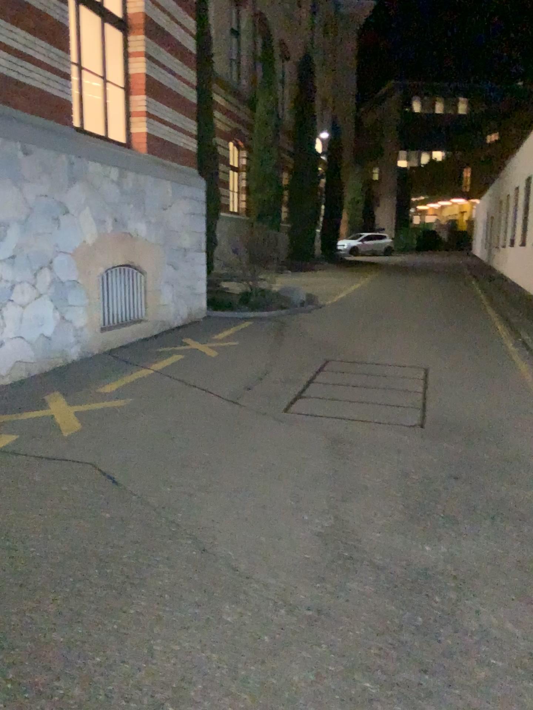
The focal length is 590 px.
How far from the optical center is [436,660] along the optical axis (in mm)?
2158

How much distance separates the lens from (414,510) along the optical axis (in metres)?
3.31

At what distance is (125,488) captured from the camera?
11.5 feet

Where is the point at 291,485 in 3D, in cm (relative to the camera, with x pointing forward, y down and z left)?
(360, 85, -16)

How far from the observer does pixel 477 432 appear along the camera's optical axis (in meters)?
4.52

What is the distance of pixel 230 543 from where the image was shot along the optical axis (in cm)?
292

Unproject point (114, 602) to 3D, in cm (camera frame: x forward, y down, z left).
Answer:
(244, 106, 63)

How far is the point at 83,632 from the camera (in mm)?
2256

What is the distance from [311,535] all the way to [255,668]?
3.19 ft

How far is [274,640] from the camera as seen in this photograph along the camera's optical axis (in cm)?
224

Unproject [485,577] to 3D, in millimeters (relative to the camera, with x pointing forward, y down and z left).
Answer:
(2691, 1051, -1008)

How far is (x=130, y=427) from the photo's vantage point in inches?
179

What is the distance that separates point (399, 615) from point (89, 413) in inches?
127

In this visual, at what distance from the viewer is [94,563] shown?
271 centimetres

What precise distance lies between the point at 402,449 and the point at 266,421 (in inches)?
44.4

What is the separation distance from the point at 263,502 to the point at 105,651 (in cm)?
137

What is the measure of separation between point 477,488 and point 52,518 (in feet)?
8.11
